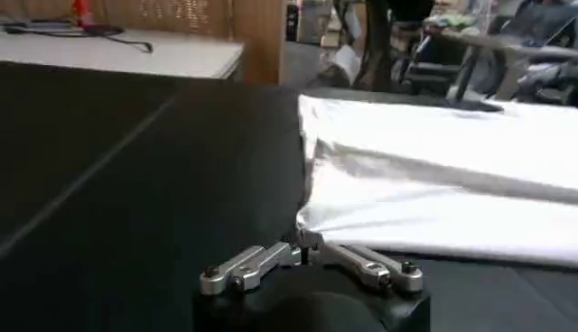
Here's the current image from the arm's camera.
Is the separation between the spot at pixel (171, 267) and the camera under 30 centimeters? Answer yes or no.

yes

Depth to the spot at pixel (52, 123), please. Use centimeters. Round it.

38 centimeters

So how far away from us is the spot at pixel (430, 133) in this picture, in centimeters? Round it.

41 centimeters

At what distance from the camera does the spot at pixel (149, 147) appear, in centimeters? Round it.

34 centimeters

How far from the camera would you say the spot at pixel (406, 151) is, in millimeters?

346 millimeters

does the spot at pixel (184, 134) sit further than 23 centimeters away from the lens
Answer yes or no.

yes

